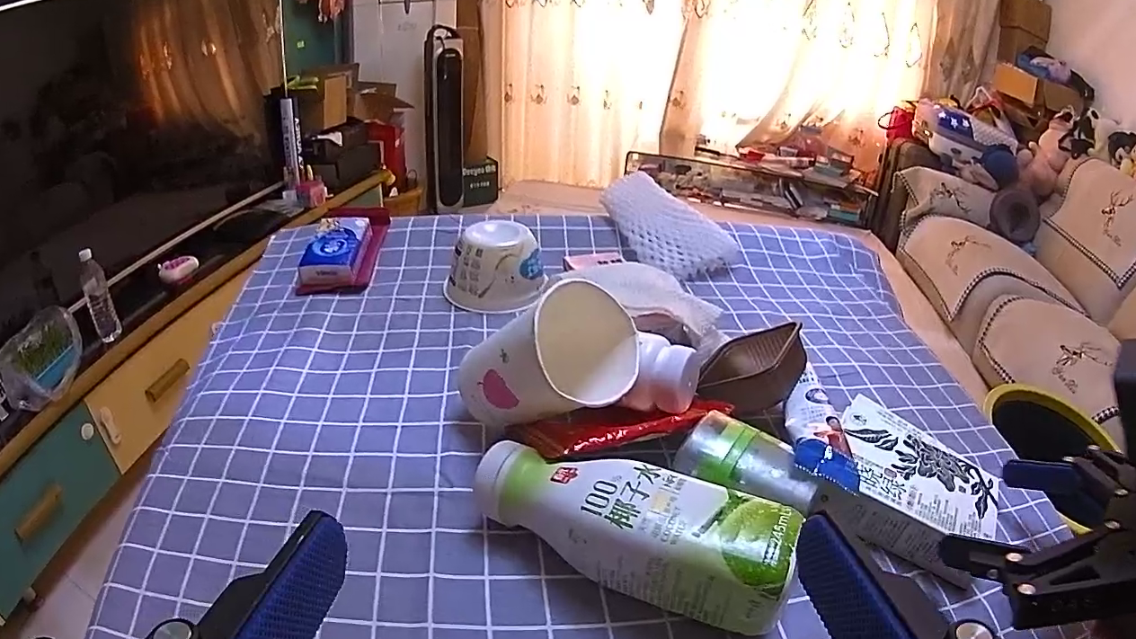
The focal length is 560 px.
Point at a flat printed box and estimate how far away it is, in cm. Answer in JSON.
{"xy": [918, 484], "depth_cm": 25.7}
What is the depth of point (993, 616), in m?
0.211
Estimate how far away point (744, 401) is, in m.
0.312
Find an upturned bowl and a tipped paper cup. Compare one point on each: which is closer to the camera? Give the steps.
Upturned bowl: at (495, 269), depth ≈ 43.5 cm
Tipped paper cup: at (559, 359), depth ≈ 27.1 cm
Compare the depths: 27.1 < 43.5
Answer: tipped paper cup
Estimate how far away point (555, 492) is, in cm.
24.0
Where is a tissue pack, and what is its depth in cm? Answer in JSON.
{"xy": [334, 254], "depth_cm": 46.2}
